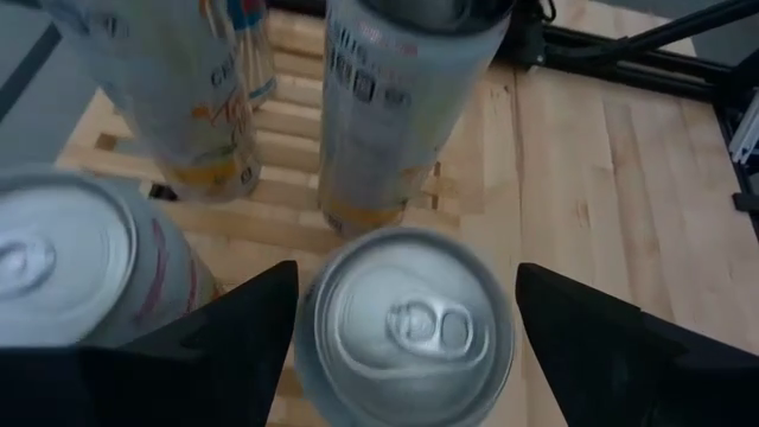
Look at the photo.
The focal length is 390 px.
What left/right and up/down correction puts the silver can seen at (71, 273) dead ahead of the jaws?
Left 8.8 centimetres / up 1.0 centimetres.
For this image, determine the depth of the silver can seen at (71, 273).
9.5 centimetres.
